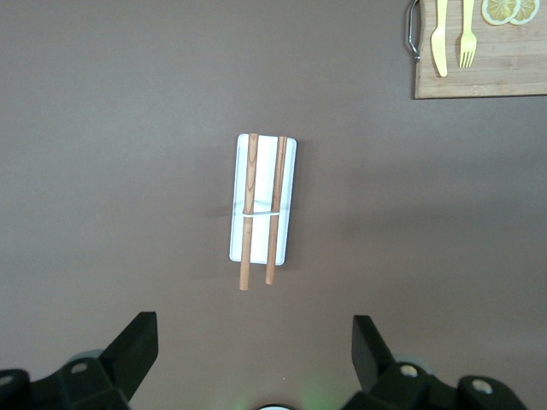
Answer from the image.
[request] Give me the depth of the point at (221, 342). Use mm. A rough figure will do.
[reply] 681 mm
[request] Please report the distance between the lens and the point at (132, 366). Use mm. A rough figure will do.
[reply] 127 mm
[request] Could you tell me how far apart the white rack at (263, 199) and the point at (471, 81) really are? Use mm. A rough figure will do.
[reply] 414 mm
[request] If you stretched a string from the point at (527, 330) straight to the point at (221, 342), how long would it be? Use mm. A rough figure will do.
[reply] 626 mm
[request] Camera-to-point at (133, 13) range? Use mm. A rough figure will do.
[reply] 562 mm
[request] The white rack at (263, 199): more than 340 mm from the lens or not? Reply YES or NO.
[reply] YES
